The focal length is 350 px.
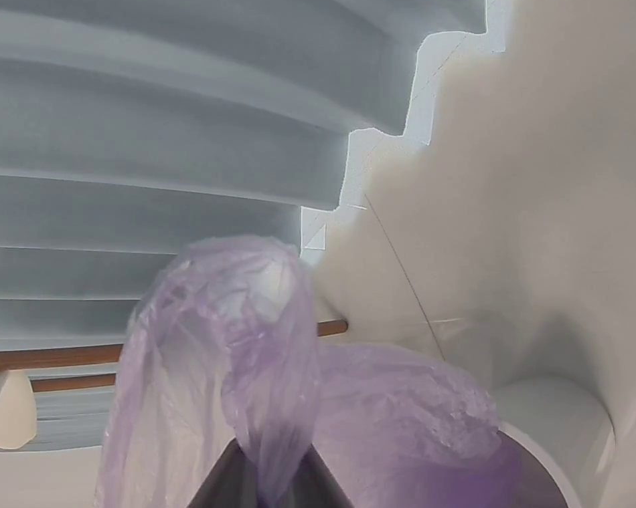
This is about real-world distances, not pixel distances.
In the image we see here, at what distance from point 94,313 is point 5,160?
1.707ft

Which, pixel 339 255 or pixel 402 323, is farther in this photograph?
pixel 339 255

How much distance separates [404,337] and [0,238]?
728 millimetres

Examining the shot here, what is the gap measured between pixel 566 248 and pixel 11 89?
0.745 meters

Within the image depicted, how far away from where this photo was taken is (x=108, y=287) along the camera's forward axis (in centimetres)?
69.0

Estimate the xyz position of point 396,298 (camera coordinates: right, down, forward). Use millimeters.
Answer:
(140, 79, 612)

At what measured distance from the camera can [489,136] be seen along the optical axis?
0.479m

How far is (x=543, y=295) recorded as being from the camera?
0.415 metres

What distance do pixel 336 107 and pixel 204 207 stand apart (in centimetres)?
32.6

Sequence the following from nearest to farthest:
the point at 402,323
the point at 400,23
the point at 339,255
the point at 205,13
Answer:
the point at 205,13 < the point at 400,23 < the point at 402,323 < the point at 339,255

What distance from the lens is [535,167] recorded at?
0.426 m

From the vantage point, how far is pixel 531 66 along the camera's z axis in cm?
41.9

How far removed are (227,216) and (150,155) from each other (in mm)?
242

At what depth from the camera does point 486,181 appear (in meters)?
0.486

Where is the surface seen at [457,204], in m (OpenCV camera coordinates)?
(0.217, -0.075, 0.523)

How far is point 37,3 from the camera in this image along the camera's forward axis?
0.225 m

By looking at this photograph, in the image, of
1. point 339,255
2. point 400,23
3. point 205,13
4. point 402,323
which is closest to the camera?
point 205,13

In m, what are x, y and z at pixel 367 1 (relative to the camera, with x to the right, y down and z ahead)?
(0.080, -0.359, 0.432)

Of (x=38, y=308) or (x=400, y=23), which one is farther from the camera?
(x=38, y=308)

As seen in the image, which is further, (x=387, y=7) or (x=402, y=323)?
(x=402, y=323)

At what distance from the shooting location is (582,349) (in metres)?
0.368

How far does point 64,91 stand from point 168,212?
0.958ft

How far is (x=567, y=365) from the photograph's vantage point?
14.99 inches
